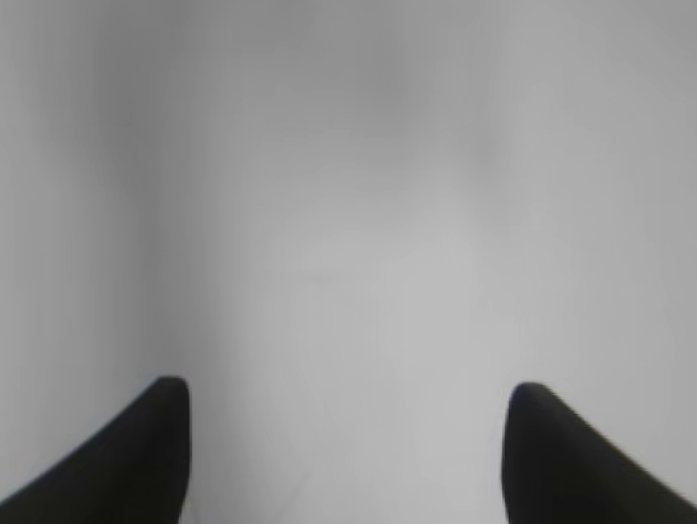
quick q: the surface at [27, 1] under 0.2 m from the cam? nope
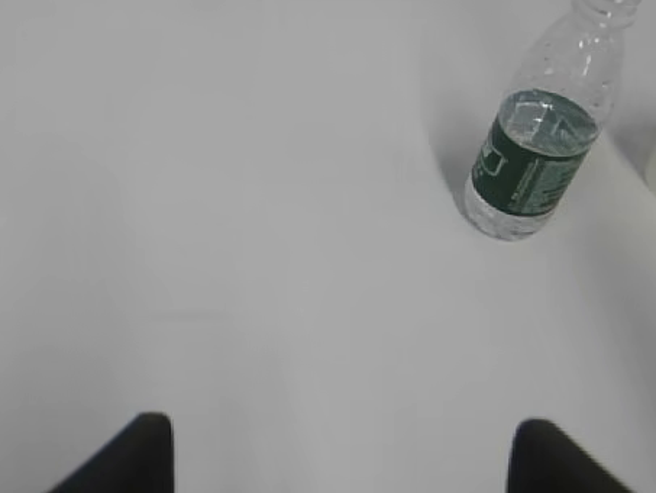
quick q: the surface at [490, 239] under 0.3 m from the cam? nope
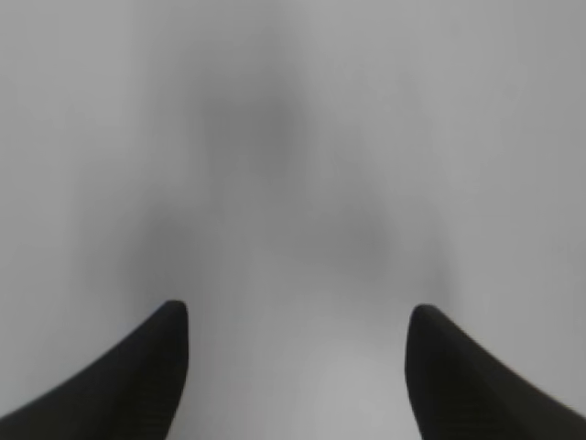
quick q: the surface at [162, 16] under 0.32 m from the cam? yep
